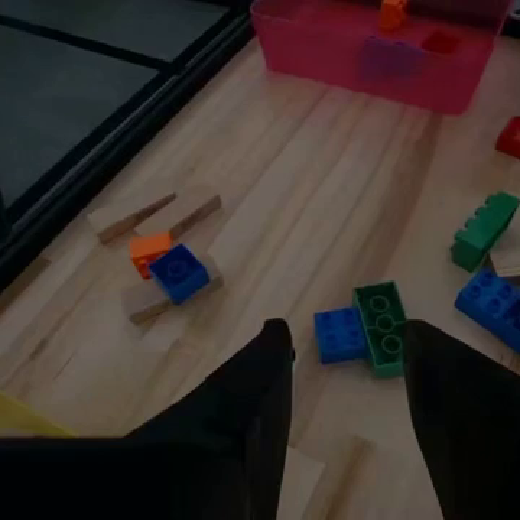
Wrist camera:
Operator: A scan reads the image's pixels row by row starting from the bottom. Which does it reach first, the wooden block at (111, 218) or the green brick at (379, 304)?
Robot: The green brick.
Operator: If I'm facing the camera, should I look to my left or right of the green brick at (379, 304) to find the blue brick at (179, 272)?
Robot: Right.
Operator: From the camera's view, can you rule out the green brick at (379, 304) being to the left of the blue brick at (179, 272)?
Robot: Yes.
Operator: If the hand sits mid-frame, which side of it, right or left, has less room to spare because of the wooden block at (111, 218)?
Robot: Left.
